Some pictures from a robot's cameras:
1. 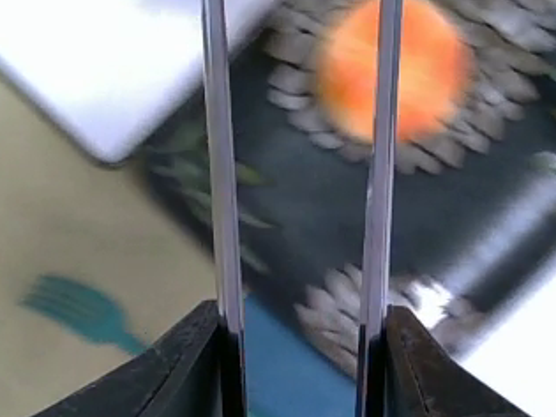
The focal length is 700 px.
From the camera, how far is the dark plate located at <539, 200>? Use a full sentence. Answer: The estimated depth of the dark plate located at <539, 200> from the camera is 13.9 inches.
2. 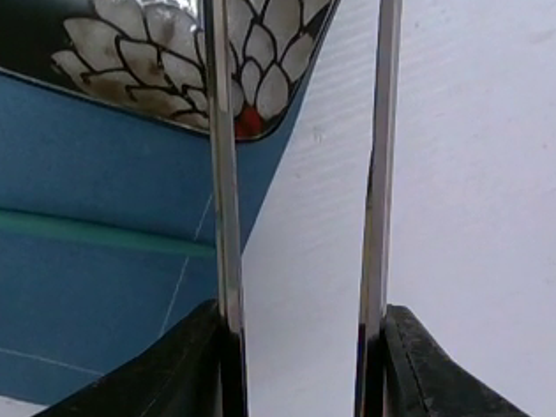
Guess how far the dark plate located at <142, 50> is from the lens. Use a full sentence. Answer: The distance from the camera to the dark plate located at <142, 50> is 9.6 inches.
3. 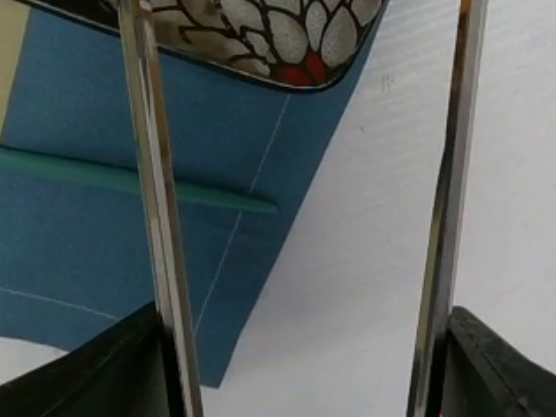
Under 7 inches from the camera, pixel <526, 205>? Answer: no
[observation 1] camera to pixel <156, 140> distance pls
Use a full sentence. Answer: The distance between the lens and pixel <156, 140> is 11.9 inches.
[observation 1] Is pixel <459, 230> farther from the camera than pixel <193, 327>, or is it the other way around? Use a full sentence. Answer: Of pixel <459, 230> and pixel <193, 327>, the one farther from the camera is pixel <459, 230>.
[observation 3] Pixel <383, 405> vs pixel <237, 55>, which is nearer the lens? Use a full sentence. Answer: Of pixel <383, 405> and pixel <237, 55>, the camera is closer to pixel <237, 55>.
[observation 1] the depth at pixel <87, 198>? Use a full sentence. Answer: The photo places pixel <87, 198> at a depth of 12.6 inches.
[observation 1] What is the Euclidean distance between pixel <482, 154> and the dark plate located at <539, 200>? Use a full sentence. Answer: The actual distance between pixel <482, 154> and the dark plate located at <539, 200> is close to 1.6 inches.
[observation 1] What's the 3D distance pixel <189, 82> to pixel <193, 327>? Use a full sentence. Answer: Taking depth into account, pixel <189, 82> and pixel <193, 327> are 7.6 inches apart.
